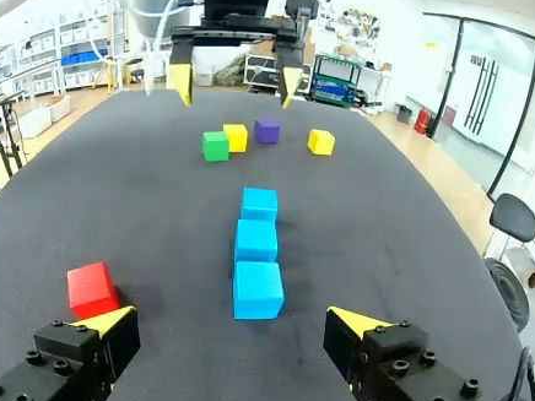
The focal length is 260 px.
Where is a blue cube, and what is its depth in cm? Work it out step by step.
Position in the image: (259, 296)
Edge pixels: (233, 290), (282, 290)
Apparent size = 282 - 233 = 49 px
Physical size ≈ 3.1 cm
Depth = focal length * physical size / apparent size = 260 * 3.1 / 49 = 16.4 cm
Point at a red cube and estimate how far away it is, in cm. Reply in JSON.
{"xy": [90, 285], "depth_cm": 14.4}
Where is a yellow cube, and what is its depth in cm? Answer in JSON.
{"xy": [234, 130], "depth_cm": 34.5}
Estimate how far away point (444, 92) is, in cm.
288.6
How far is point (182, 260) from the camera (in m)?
0.207
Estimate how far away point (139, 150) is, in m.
0.343
